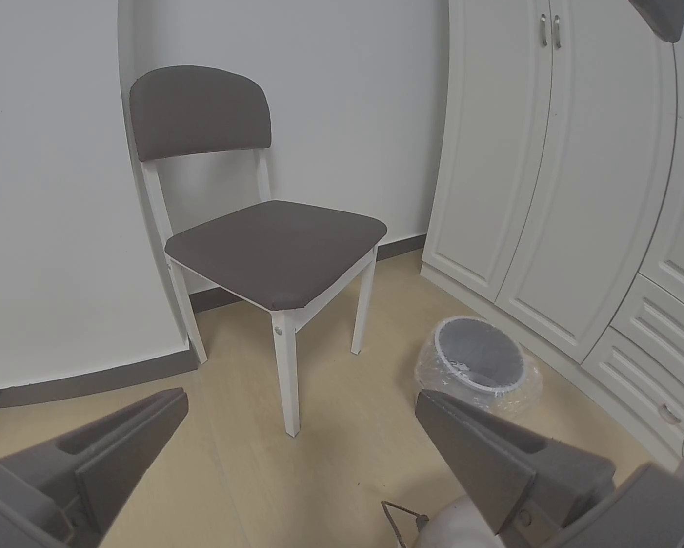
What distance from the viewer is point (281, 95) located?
0.70 m

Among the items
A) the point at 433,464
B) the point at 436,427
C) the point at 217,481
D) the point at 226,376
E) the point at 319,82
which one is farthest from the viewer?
the point at 319,82

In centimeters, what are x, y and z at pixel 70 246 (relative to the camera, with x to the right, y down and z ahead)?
(-56.3, -5.7, 33.7)

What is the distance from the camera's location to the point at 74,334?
0.41 metres

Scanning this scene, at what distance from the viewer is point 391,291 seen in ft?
3.70

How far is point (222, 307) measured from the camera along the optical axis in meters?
0.92

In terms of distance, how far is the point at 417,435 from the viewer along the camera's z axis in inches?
22.81

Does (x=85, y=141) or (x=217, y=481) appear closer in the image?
(x=85, y=141)

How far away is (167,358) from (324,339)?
1.649ft

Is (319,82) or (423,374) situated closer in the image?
(423,374)

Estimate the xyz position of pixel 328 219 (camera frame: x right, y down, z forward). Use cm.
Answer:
(-3.1, -13.0, 58.7)

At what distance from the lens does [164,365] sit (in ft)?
1.94

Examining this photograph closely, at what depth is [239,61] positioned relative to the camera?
0.57 m

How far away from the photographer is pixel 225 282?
0.36 meters

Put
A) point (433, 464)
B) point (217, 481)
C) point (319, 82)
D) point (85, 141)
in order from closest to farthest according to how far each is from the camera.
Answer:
1. point (85, 141)
2. point (217, 481)
3. point (433, 464)
4. point (319, 82)

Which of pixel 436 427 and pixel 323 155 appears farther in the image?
pixel 323 155

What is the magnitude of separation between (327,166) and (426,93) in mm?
641

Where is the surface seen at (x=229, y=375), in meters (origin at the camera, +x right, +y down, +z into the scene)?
(-0.328, 0.308, 0.670)

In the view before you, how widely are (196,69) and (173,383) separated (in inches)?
33.16

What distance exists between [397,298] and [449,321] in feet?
1.58

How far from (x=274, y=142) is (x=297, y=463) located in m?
0.94

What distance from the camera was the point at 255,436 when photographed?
1.741 ft

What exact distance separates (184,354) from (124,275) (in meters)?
0.29
